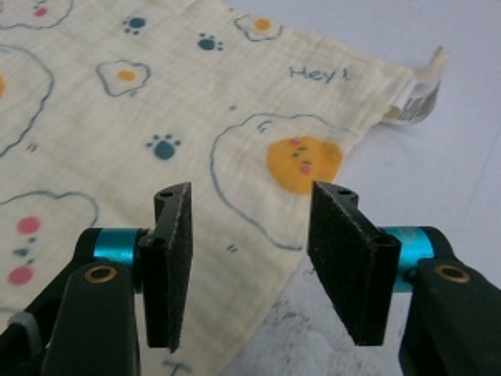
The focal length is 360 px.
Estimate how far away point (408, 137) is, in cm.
18.4
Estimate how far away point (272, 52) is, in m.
0.22
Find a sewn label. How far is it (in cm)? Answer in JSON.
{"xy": [418, 92], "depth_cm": 20.2}
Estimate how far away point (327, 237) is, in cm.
9.5
